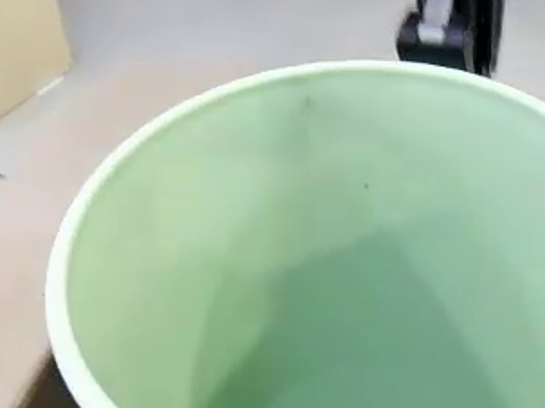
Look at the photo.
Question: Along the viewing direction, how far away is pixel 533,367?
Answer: Roughly 0.115 metres.

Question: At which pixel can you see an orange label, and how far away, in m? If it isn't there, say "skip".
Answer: skip

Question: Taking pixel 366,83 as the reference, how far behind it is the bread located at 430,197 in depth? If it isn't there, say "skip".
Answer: skip

